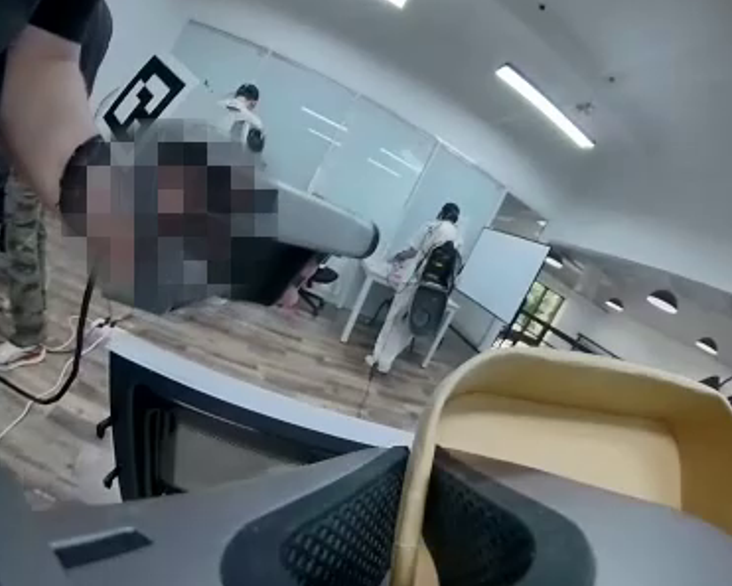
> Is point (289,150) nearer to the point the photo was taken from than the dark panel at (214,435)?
no
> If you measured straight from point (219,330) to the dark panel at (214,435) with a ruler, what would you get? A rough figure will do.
They're about 241 centimeters apart.
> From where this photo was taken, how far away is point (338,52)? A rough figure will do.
Maybe 319 centimeters.
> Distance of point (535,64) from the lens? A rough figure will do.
Close to 258 centimeters.
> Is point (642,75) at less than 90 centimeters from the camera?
no
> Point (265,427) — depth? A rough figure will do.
Close to 27 centimeters.
